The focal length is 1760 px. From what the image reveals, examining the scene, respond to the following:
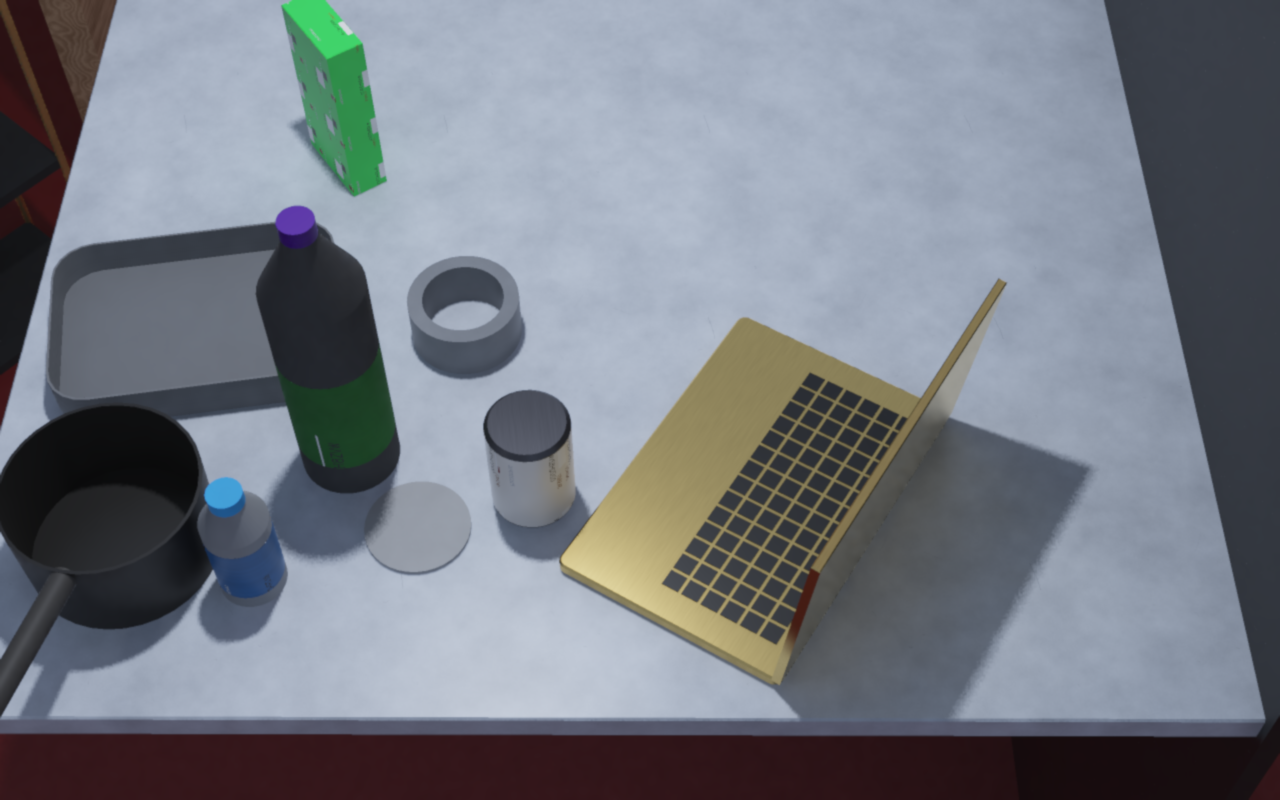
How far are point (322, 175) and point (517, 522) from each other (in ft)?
1.560

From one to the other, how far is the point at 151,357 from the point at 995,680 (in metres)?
0.822

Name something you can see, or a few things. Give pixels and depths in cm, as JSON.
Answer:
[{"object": "can", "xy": [530, 457], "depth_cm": 144.8}, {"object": "laptop", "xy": [763, 492], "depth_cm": 154.0}]

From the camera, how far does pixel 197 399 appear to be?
62.78 inches

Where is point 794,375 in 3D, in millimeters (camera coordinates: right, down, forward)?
(142, -23, 1617)

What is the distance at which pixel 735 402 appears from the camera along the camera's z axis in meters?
1.599

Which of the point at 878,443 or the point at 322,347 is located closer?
the point at 322,347

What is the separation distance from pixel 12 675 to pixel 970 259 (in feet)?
3.120

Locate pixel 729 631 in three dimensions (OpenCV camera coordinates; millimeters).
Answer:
(74, 192, 1460)

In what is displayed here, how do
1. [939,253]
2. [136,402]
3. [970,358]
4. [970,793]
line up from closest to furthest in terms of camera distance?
[970,358] → [136,402] → [939,253] → [970,793]

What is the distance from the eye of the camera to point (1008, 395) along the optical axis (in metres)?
1.617

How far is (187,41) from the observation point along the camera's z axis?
1.906 m

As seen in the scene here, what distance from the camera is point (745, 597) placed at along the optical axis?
1.478m

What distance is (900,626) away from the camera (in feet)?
4.840

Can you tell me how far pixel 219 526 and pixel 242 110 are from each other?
1.966ft

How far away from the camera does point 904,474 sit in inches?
58.24

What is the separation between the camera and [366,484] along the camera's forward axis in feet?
5.094

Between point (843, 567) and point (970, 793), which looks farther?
point (970, 793)
